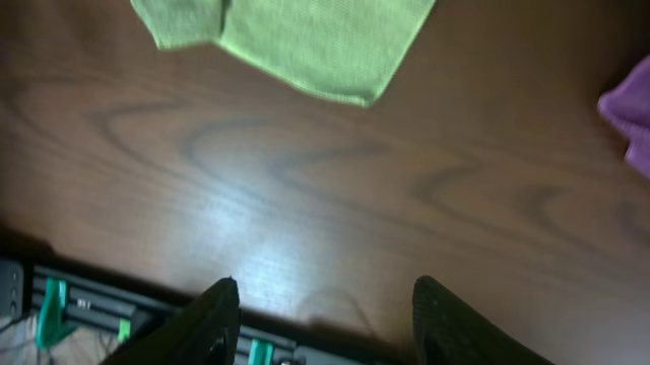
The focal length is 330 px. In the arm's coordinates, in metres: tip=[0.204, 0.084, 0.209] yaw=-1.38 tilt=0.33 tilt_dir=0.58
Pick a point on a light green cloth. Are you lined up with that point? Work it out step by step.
Light green cloth: pixel (330, 45)
Where the gripper would land: (352, 188)
Error right in the image ≈ -0.022 m
Error up in the image ≈ 0.130 m
Image right, in the arm's axes = (cos(yaw), sin(yaw)) = (cos(-1.38), sin(-1.38)) = (0.190, -0.982)
Image up, in the arm's axes = (-sin(yaw), cos(yaw)) = (0.982, 0.190)
Move = error right × image right + error up × image up = -0.022 × (0.190, -0.982) + 0.130 × (0.982, 0.190) = (0.123, 0.046) m
Target = tip + move = (0.204, 0.084) + (0.123, 0.046) = (0.327, 0.130) m
Distance to move = √(0.123² + 0.046²) = 0.131 m
Lined up (within 0.02 m)? 0.131 ≥ 0.02, so no
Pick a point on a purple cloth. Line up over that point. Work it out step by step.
Purple cloth: pixel (624, 104)
Where the gripper would land: (352, 188)
Error right in the image ≈ 0.209 m
Error up in the image ≈ 0.076 m
Image right, in the arm's axes = (cos(yaw), sin(yaw)) = (cos(-1.38), sin(-1.38)) = (0.190, -0.982)
Image up, in the arm's axes = (-sin(yaw), cos(yaw)) = (0.982, 0.190)
Move = error right × image right + error up × image up = 0.209 × (0.190, -0.982) + 0.076 × (0.982, 0.190) = (0.114, -0.191) m
Target = tip + move = (0.204, 0.084) + (0.114, -0.191) = (0.318, -0.107) m
Distance to move = √(0.114² + (-0.191)²) = 0.222 m
Lined up to begin with (within 0.02 m)? 0.222 ≥ 0.02, so no
